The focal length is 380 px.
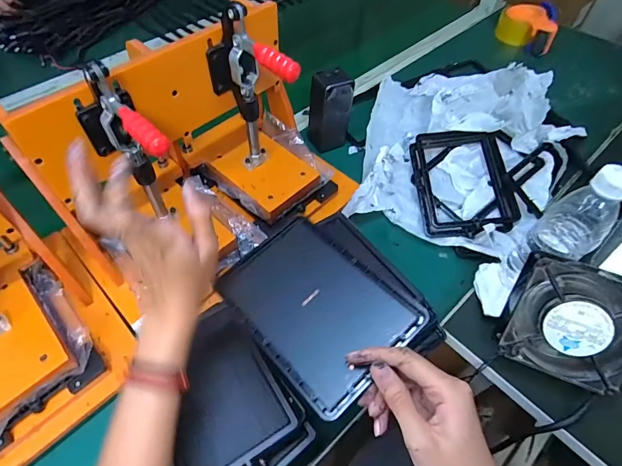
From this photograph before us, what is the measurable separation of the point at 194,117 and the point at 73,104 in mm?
148

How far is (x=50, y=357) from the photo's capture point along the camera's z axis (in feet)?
1.28

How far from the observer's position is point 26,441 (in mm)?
383

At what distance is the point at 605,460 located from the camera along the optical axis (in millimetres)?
398

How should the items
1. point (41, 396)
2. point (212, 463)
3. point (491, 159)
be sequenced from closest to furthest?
point (212, 463) < point (41, 396) < point (491, 159)

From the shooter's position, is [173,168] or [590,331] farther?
[173,168]

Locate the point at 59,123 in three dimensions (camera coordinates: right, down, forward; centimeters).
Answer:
(-24.2, -10.6, 35.1)

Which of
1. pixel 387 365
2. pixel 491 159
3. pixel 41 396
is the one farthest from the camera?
pixel 491 159

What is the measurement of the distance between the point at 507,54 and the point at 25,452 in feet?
3.69

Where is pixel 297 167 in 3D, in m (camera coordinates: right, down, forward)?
(-0.020, -0.097, 0.560)

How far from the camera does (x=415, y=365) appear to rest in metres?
0.28

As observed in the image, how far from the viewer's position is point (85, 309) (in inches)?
18.17

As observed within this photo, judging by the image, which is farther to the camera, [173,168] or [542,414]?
[173,168]

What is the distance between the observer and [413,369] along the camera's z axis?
285 millimetres

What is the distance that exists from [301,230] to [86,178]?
198 mm

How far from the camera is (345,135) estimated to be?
0.67 m

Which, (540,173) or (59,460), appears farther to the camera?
(540,173)

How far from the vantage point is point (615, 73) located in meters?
0.85

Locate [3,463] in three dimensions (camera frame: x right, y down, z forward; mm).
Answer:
(-310, 232, 371)

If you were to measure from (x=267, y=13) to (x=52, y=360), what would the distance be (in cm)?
46.7

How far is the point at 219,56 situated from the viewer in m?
0.44

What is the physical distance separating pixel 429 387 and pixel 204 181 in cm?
43.3

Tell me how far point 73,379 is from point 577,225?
1.918 feet
